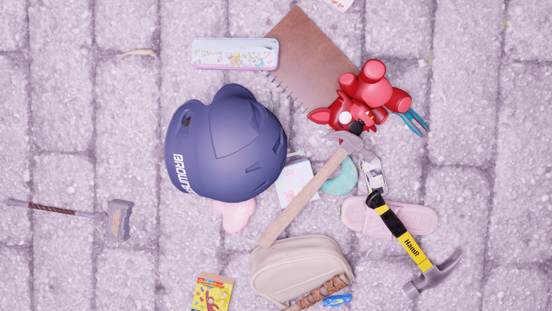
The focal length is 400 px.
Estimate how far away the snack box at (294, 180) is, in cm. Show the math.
Edge pixels: (299, 159), (311, 201)
Real span parallel to the image plane ≈ 10.4 cm
Apparent span = √((311 − 299)² + (201 − 159)²) = 44 px
Depth = focal length × real span / apparent span = 400 × 10.4 / 44 = 94.5 cm
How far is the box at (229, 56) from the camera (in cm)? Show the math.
Edge pixels: (191, 53), (278, 54)
Real span parallel to the image plane ≈ 20.5 cm
Apparent span = √((278 − 191)² + (54 − 53)²) = 87 px
Depth = focal length × real span / apparent span = 400 × 20.5 / 87 = 94.3 cm
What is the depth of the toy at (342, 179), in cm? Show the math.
Edge pixels: (352, 160), (324, 192)
Real span parallel to the image plane ≈ 10.4 cm
Apparent span = √((352 − 324)² + (192 − 160)²) = 43 px
Depth = focal length × real span / apparent span = 400 × 10.4 / 43 = 96.7 cm
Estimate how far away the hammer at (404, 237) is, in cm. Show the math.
Edge pixels: (365, 200), (457, 265)
Real span parallel to the image plane ≈ 26.0 cm
Apparent span = √((457 − 365)² + (265 − 200)²) = 113 px
Depth = focal length × real span / apparent span = 400 × 26.0 / 113 = 92.0 cm
